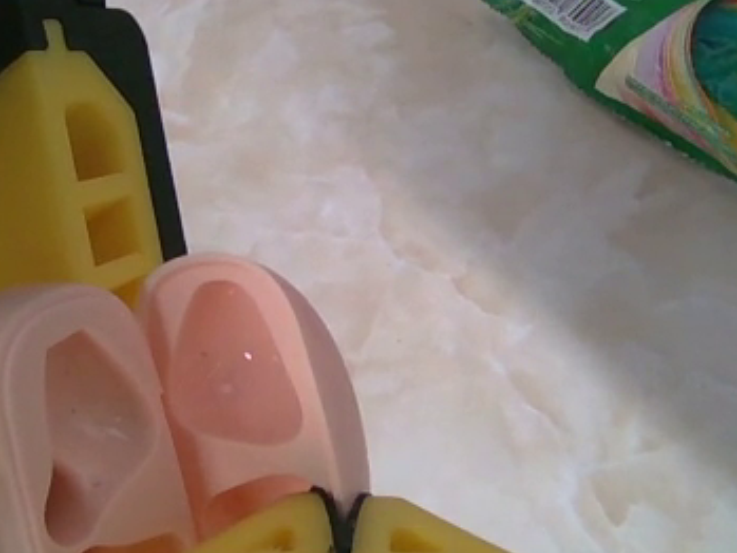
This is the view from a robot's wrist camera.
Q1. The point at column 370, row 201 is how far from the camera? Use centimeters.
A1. 29.1 centimeters, roughly.

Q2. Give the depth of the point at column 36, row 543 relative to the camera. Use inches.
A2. Maybe 3.0 inches.

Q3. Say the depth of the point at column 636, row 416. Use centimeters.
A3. 23.2 centimeters or so.

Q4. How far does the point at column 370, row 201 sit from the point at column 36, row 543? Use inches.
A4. About 8.8 inches.

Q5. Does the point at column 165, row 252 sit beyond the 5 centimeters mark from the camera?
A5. yes

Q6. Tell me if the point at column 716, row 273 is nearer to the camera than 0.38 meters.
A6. yes

